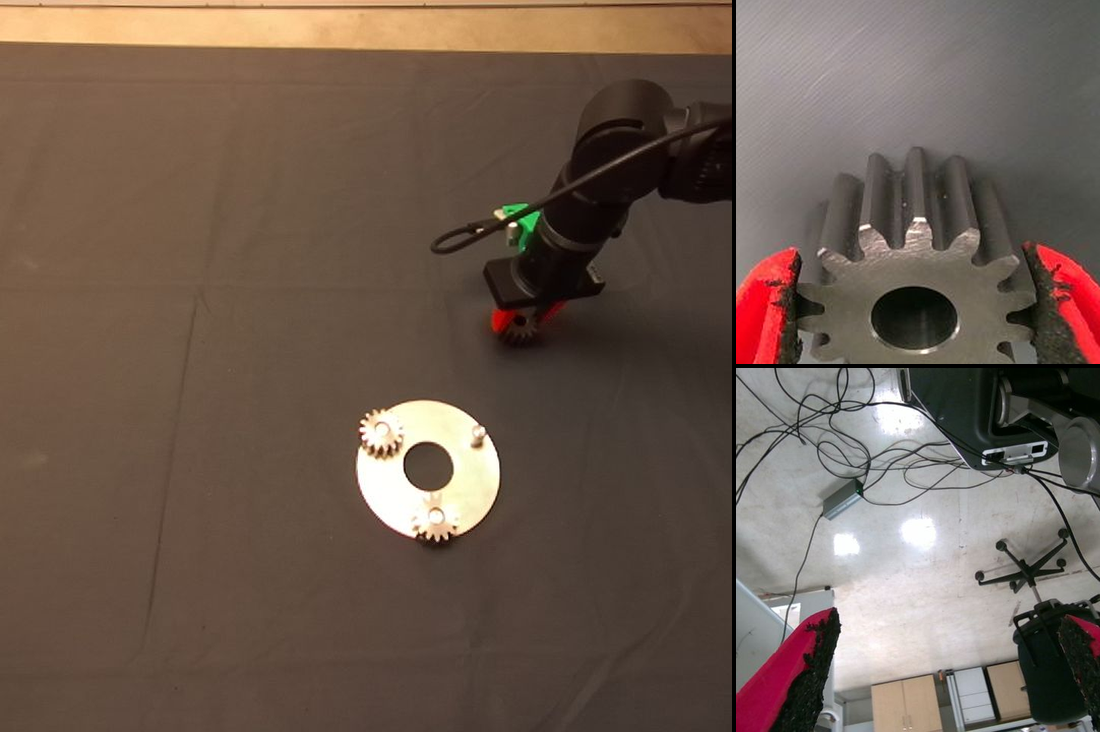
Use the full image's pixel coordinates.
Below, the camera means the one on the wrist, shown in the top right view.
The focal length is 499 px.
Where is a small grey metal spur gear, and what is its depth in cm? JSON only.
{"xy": [918, 306], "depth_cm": 9.3}
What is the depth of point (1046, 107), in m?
0.099
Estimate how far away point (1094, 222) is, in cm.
11.0
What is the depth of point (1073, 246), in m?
0.113
